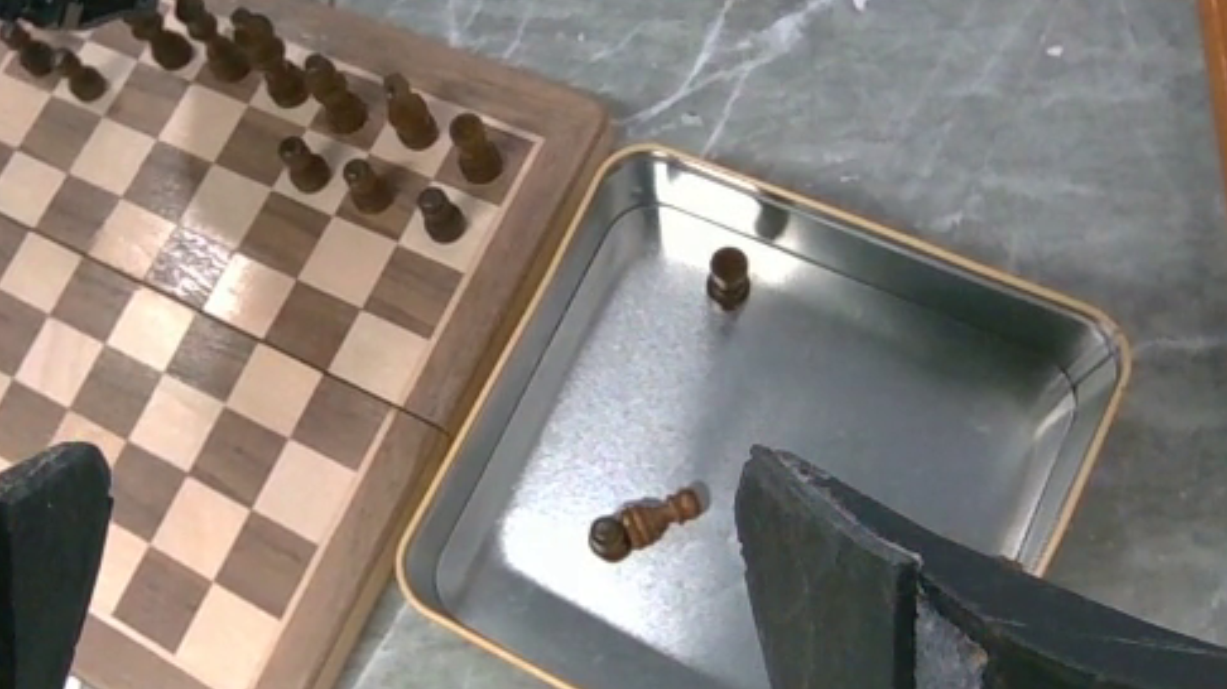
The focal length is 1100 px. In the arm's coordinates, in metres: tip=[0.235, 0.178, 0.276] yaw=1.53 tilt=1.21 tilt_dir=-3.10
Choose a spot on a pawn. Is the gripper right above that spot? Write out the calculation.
Pawn: at (304, 167)
Spot straight below the gripper: (606, 626)
Gap right in the picture: about -0.109 m
Gap up in the picture: about 0.177 m
Picture right, in the arm's axes = (cos(yaw), sin(yaw)) = (cos(1.53), sin(1.53)) = (0.041, 0.999)
Picture up, in the arm's axes = (-sin(yaw), cos(yaw)) = (-0.999, 0.041)
Move = gap right * picture right + gap up * picture up = -0.109 * (0.041, 0.999) + 0.177 * (-0.999, 0.041) = (-0.181, -0.102) m
New position = tip + move = (0.235, 0.178) + (-0.181, -0.102) = (0.054, 0.076) m
Length of the move = sqrt((-0.181)^2 + (-0.102)^2) = 0.208 m
Lined up (within 0.02 m)? 0.208 >= 0.02, so no
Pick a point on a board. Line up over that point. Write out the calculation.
Board: at (97, 288)
Spot straight below the gripper: (606, 626)
Gap right in the picture: about -0.203 m
Gap up in the picture: about 0.137 m
Picture right, in the arm's axes = (cos(yaw), sin(yaw)) = (cos(1.53), sin(1.53)) = (0.041, 0.999)
Picture up, in the arm's axes = (-sin(yaw), cos(yaw)) = (-0.999, 0.041)
Move = gap right * picture right + gap up * picture up = -0.203 * (0.041, 0.999) + 0.137 * (-0.999, 0.041) = (-0.145, -0.197) m
New position = tip + move = (0.235, 0.178) + (-0.145, -0.197) = (0.090, -0.019) m
Length of the move = sqrt((-0.145)^2 + (-0.197)^2) = 0.245 m
Lined up already (within 0.02 m)? 0.245 >= 0.02, so no
